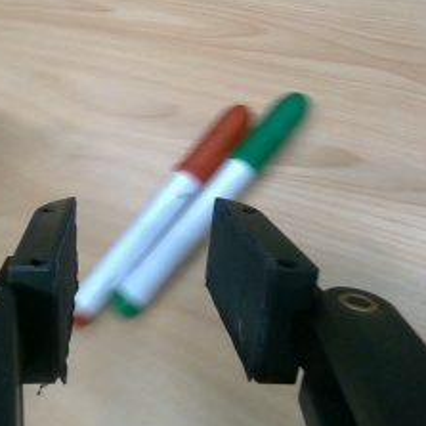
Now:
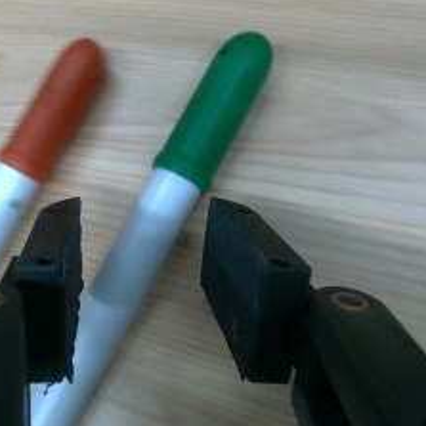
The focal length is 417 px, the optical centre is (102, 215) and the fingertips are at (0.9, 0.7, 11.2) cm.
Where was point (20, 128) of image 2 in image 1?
[194, 152]
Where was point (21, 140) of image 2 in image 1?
[198, 160]
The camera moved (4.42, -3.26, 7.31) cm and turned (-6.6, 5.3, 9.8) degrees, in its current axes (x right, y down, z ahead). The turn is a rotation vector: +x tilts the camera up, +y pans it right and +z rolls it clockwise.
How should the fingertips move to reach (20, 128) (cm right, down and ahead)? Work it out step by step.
In image 1: (194, 152)
Lens distortion: small
Without the rotation = (194, 152) rotated by (6.6, -5.3, -9.8) degrees = (140, 92)
Shift in x = 140 − 20 = 120 px
Pixels from centre = 140 − 102 = 38 px
Depth = (focal length × move right − pixels from centre × move ahead) / shift = (417 × 4.42 − 38 × 7.31) / 120 = (1843.14 − 277.78) / 120 = 1565.36 / 120 = 13.0 cm
Right of the camera = (x − centre x) × depth / focal length = (20 − 102) × 13.0 / 417 = -2.6 cm
Down from the camera = (y − centre y) × depth / focal length = (128 − 215) × 13.0 / 417 = -2.7 cm
From the fingertips = (right, down, depth) − fingertips = (-2.6, -2.7, 13.0) − (0.9, 0.7, 11.2) = (-3.5, -3.4, 1.8) cm
Would the fingertips close on that exact spot? no
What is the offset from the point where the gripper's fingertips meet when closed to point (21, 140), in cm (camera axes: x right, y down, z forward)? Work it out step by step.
In image 1: (198, 160)
Lens distortion: small
Without the rotation = (198, 160) rotated by (6.6, -5.3, -9.8) degrees = (145, 99)
Shift in x = 145 − 21 = 124 px
Pixels from centre = 145 − 102 = 43 px
Depth = (focal length × move right − pixels from centre × move ahead) / shift = (417 × 4.42 − 43 × 7.31) / 124 = (1843.14 − 314.33) / 124 = 1528.81 / 124 = 12.3 cm
Right of the camera = (x − centre x) × depth / focal length = (21 − 102) × 12.3 / 417 = -2.4 cm
Down from the camera = (y − centre y) × depth / focal length = (140 − 215) × 12.3 / 417 = -2.2 cm
From the fingertips = (right, down, depth) − fingertips = (-2.4, -2.2, 12.3) − (0.9, 0.7, 11.2) = (-3.3, -2.9, 1.1) cm
Would the fingertips close on that exact spot? no
